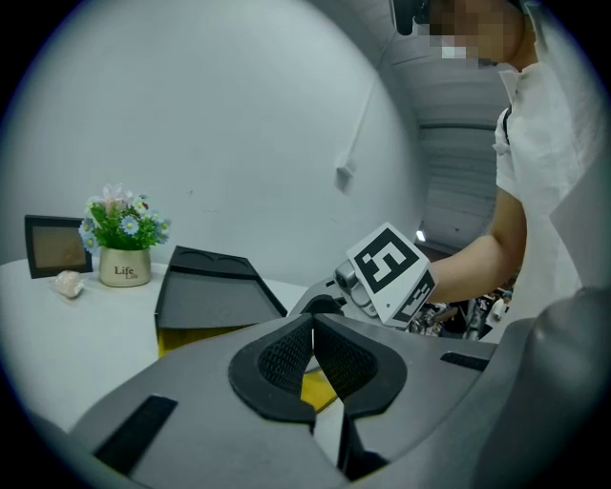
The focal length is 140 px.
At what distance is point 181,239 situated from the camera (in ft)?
1.128

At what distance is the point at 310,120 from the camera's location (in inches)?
18.45

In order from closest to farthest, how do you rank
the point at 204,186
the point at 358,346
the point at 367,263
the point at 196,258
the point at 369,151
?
the point at 358,346, the point at 367,263, the point at 196,258, the point at 204,186, the point at 369,151

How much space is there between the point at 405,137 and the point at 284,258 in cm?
144.4

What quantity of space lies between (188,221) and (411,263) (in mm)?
502

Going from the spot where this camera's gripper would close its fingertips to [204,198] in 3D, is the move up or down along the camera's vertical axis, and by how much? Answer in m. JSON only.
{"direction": "up", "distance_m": 0.186}

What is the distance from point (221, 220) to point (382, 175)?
984 mm

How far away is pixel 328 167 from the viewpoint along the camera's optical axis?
0.590 metres

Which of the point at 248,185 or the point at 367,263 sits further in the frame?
the point at 248,185

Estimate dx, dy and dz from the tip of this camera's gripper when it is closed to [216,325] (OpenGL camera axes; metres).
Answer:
(-0.138, -0.061, -0.057)

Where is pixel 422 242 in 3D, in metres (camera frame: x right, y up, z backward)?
(3.643, 0.052, -3.963)

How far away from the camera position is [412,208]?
4.938 feet

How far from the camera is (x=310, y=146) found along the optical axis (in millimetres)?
508

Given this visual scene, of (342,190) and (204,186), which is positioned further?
(342,190)

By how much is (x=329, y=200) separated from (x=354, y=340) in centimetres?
63.8

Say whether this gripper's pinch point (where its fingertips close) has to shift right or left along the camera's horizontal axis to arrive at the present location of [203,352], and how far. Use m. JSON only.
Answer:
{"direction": "left", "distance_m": 0.058}

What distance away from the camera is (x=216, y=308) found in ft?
0.644

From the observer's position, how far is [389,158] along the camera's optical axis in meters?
0.878

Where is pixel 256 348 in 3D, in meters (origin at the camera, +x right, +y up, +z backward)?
(-0.026, -0.052, -0.060)

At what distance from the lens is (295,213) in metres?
0.560

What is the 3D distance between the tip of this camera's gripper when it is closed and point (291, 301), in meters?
0.364

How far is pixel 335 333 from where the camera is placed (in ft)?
0.263

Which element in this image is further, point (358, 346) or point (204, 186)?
point (204, 186)

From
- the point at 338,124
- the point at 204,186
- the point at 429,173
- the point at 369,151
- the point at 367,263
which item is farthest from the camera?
the point at 429,173

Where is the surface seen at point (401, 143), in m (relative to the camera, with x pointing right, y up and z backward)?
(0.775, 0.841, -0.950)

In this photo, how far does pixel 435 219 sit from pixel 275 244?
400.3 cm

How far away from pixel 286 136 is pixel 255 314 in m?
0.548
